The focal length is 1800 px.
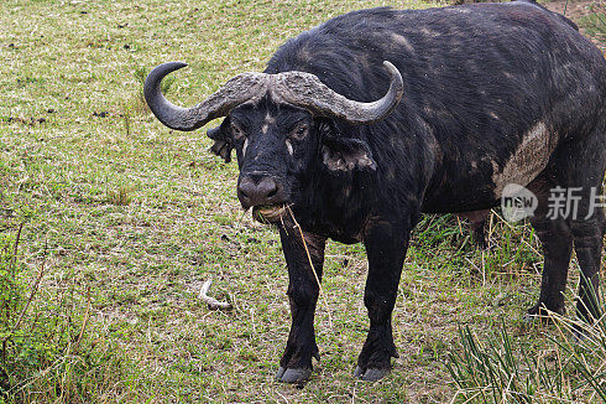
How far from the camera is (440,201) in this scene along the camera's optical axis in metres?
10.0

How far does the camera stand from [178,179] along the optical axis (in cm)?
1406

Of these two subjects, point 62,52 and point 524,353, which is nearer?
point 524,353

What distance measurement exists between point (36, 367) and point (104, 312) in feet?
7.17

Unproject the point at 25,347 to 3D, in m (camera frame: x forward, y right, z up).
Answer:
(8.11, -1.26, -0.66)

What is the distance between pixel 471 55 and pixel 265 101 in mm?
1786

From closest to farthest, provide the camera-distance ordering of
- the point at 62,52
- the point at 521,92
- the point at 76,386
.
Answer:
the point at 76,386 → the point at 521,92 → the point at 62,52

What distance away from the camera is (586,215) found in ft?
35.1

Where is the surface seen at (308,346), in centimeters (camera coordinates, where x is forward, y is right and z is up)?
(955, 3, -77)

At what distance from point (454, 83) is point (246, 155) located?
1.72 m

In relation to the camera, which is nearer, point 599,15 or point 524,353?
point 524,353

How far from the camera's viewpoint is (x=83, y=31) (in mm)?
20190

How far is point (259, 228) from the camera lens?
12966mm

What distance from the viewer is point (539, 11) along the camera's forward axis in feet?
35.1

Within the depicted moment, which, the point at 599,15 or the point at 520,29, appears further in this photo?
the point at 599,15

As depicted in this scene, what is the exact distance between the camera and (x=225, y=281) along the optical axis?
1144 cm

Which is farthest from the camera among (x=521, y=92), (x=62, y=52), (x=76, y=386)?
(x=62, y=52)

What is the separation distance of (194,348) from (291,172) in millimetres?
1884

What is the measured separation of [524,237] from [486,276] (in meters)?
0.48

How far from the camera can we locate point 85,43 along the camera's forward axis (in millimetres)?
19551

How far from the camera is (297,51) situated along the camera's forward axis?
9.27 metres

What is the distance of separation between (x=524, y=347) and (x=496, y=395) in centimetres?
163

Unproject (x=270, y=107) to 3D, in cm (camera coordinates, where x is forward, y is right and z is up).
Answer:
(848, -15, 45)
